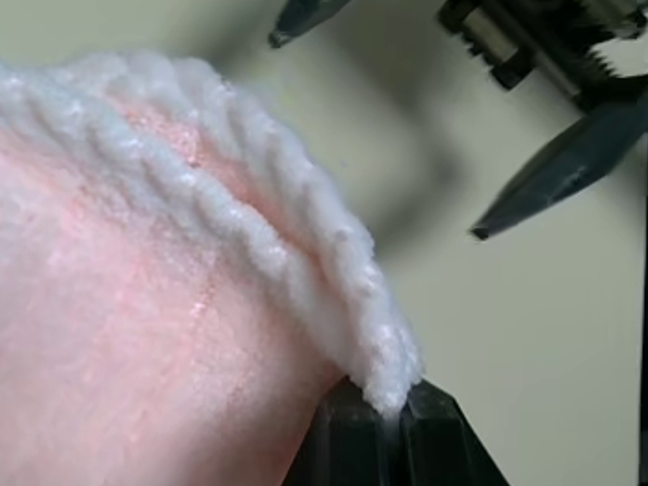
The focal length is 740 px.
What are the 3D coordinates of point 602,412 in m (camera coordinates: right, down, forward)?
(0.102, 0.062, 0.265)

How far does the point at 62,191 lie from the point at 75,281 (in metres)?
0.016

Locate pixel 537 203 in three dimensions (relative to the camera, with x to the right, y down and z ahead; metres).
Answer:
(0.057, -0.010, 0.199)

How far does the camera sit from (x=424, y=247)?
259 mm

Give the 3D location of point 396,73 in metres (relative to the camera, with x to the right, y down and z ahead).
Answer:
(0.028, -0.066, 0.299)

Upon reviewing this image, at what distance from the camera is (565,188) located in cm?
20.2

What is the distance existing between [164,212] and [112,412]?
0.038 meters

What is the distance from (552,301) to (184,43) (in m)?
0.162

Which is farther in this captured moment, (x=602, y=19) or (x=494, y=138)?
(x=494, y=138)

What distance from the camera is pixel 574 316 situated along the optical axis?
0.283 metres

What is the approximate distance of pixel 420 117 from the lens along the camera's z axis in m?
0.293

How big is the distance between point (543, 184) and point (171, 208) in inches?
4.31

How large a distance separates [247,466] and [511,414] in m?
0.136

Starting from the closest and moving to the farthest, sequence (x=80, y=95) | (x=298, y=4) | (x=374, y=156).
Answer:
(x=80, y=95), (x=298, y=4), (x=374, y=156)

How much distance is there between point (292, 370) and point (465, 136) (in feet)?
0.640

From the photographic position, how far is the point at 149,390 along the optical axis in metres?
0.134

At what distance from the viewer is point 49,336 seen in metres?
0.133

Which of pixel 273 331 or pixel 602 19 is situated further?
pixel 602 19

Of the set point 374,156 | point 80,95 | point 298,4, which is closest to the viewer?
point 80,95

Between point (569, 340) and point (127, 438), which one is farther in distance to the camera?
point (569, 340)

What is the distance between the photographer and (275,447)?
0.424 feet

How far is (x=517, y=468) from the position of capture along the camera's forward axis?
231mm

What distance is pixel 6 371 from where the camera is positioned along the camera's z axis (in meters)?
0.131
